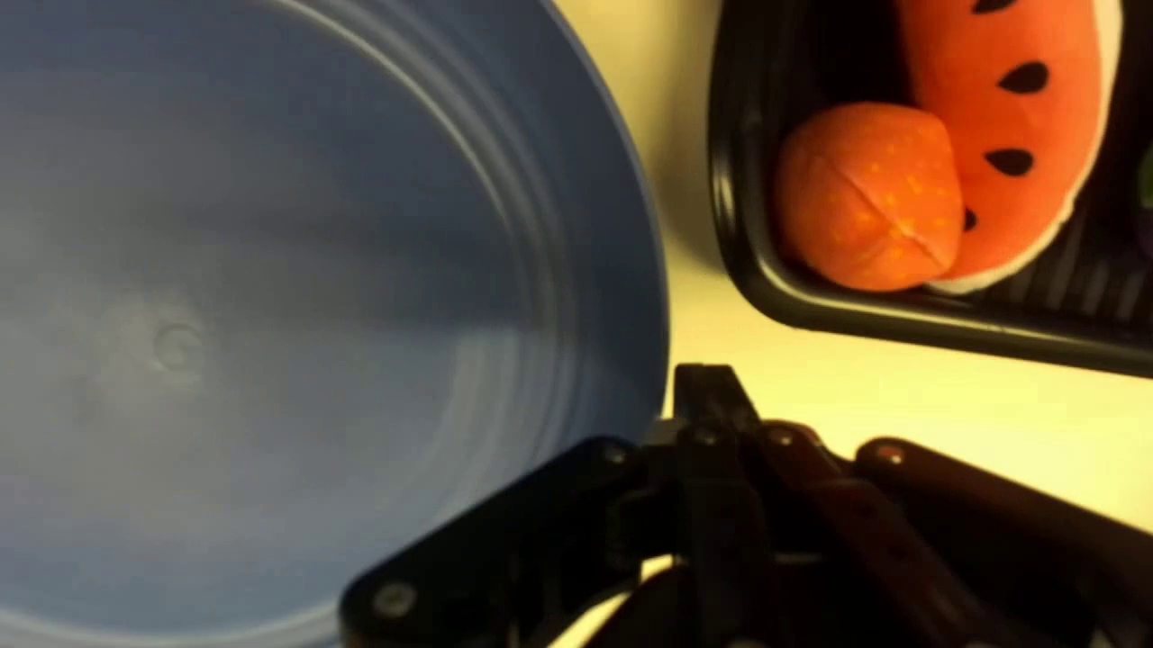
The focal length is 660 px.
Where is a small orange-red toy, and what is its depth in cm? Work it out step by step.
Pixel: (865, 198)
Opposite edges: (773, 197), (963, 197)
Apparent size = 963 - 773 = 190 px
Actual size ≈ 4.8 cm
Distance = focal length × actual size / apparent size = 660 × 4.8 / 190 = 16.7 cm
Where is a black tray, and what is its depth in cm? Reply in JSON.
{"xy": [946, 329], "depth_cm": 20.6}
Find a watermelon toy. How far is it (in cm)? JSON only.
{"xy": [1017, 116], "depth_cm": 17.1}
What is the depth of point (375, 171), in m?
0.177
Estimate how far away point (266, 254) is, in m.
0.178
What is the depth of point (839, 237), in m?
0.167
